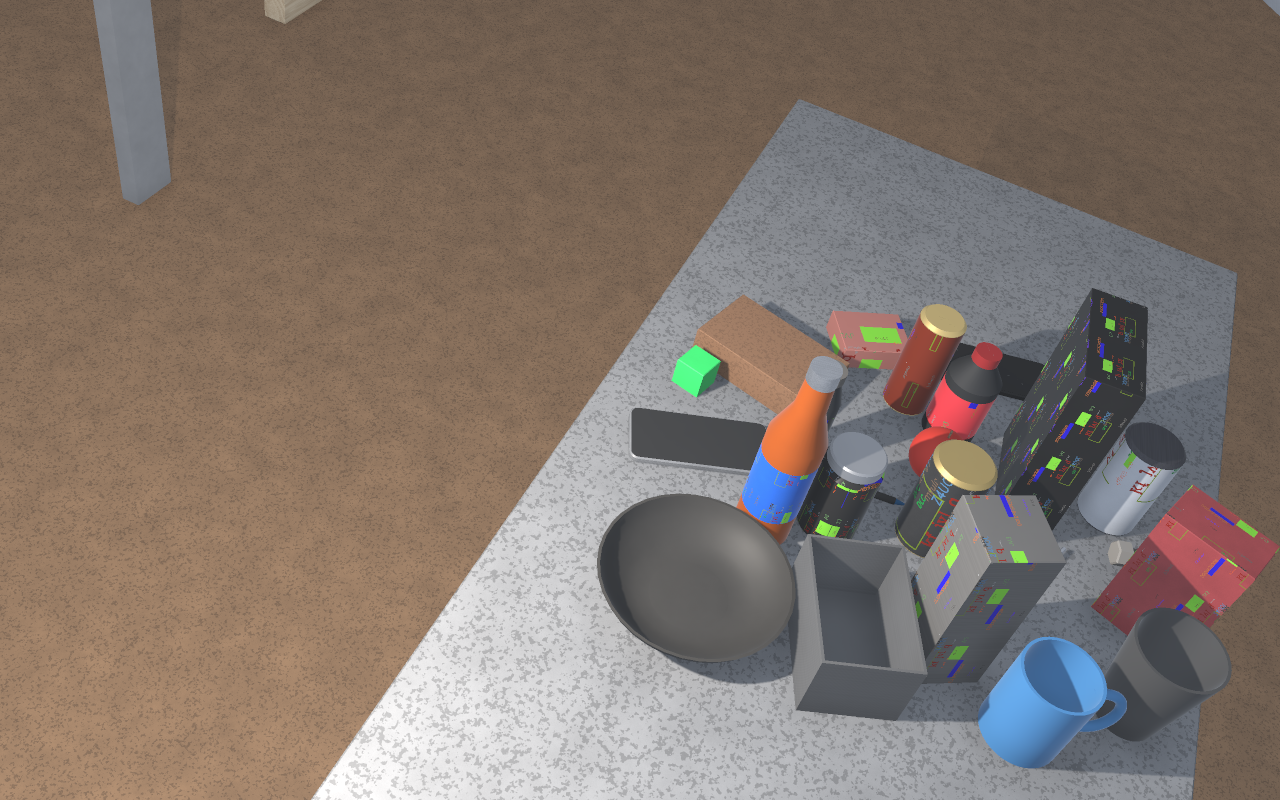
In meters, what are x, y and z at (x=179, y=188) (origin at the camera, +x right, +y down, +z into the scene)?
(-1.035, -0.475, 2.669)

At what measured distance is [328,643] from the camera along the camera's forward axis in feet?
6.42

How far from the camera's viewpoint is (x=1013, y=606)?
104.6 centimetres

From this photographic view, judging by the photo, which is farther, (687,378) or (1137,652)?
(687,378)

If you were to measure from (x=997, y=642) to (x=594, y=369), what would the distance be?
1.52m

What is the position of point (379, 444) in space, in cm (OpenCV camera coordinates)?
(-49.7, 8.5, 226.8)

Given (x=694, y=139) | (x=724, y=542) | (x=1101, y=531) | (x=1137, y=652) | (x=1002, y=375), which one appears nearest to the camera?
(x=1137, y=652)

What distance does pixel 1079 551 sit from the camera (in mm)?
1287

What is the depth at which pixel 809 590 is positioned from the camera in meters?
1.09

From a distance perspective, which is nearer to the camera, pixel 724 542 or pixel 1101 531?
pixel 724 542

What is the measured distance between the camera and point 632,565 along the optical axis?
3.777 ft

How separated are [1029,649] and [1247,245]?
2.74 metres

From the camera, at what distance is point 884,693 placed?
1061 mm

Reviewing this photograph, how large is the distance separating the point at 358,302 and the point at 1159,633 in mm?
1827

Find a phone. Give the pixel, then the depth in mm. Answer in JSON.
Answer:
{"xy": [693, 441], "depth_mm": 1281}

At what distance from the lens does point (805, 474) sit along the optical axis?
112.9 centimetres

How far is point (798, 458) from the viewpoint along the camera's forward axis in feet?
3.64

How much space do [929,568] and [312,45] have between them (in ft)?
8.56

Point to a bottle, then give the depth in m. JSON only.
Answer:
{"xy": [791, 452], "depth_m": 1.108}
